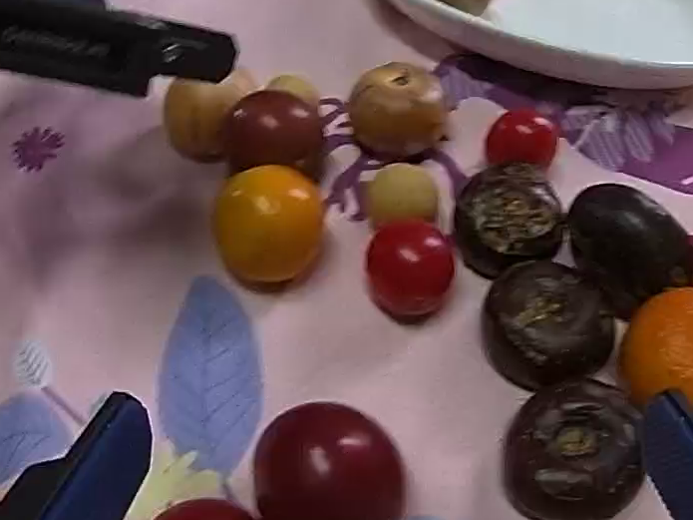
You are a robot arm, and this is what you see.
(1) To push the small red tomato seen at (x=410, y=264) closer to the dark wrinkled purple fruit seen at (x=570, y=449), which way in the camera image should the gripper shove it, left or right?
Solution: right
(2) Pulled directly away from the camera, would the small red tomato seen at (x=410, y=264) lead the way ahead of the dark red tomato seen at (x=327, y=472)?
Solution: yes
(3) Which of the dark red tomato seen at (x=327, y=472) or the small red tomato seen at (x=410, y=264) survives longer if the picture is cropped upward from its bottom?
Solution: the small red tomato
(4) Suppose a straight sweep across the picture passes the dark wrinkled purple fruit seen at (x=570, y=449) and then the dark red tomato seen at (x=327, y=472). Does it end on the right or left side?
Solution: left
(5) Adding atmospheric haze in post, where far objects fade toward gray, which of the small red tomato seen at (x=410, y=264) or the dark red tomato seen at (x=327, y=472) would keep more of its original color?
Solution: the dark red tomato
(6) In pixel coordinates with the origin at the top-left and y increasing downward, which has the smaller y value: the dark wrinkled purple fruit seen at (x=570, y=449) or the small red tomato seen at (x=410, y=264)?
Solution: the small red tomato
